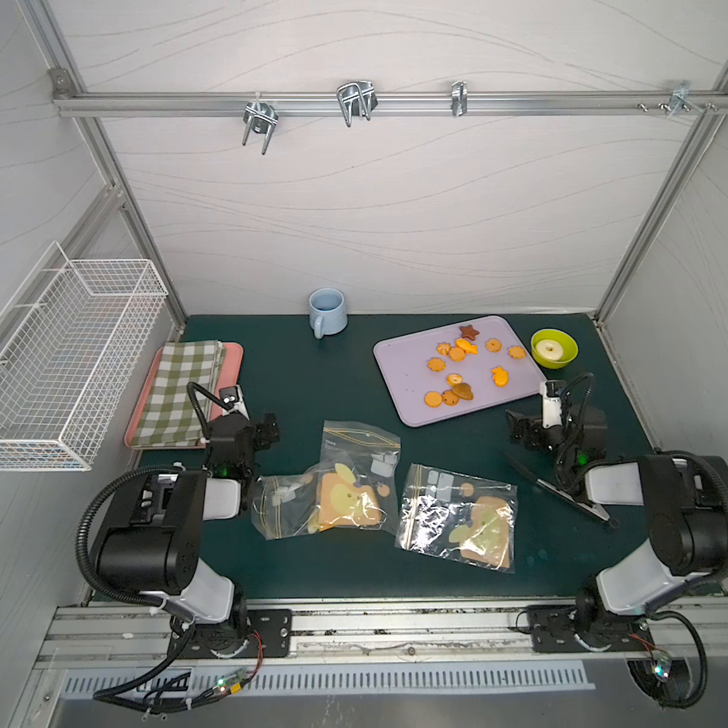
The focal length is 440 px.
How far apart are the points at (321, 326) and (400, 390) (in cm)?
26.1
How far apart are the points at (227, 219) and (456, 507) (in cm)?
81.6
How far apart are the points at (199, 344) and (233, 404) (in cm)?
41.6
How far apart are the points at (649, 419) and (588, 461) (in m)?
0.448
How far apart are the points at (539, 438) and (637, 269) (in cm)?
56.7
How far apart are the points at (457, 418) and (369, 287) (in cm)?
44.1
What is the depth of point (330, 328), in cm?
116.7
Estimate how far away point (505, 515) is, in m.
0.864
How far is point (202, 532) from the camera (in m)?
0.511
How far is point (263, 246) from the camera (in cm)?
109.5
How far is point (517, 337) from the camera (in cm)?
118.9
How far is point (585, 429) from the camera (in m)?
0.742
